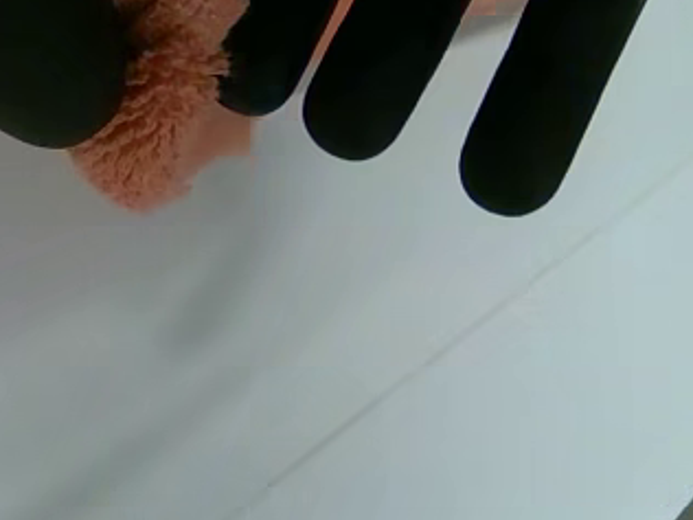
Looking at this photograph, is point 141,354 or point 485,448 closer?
point 141,354

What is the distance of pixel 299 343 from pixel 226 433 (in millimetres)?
37

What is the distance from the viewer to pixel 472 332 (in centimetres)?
32.5

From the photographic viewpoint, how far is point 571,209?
369 millimetres

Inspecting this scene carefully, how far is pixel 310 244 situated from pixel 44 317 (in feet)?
0.302

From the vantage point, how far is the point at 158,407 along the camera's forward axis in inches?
9.56

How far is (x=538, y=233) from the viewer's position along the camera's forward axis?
1.163ft

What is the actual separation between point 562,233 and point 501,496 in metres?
0.108

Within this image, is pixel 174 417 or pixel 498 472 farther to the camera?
pixel 498 472

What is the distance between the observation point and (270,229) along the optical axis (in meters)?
0.273

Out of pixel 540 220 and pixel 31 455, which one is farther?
pixel 540 220

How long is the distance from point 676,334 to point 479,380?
0.128 meters

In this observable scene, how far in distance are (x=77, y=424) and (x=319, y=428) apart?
0.265 feet

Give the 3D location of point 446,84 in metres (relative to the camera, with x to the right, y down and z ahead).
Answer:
(0.037, -0.067, 0.331)

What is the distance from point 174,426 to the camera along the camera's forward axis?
0.805 feet

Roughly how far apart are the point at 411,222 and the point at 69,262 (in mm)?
128

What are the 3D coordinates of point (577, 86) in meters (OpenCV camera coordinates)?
(0.031, -0.024, 0.120)

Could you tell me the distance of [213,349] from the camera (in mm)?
256

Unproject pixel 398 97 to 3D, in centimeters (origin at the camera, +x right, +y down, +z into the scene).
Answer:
(0.8, -2.4, 12.9)

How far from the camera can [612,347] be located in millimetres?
376

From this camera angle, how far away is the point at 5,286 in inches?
8.54
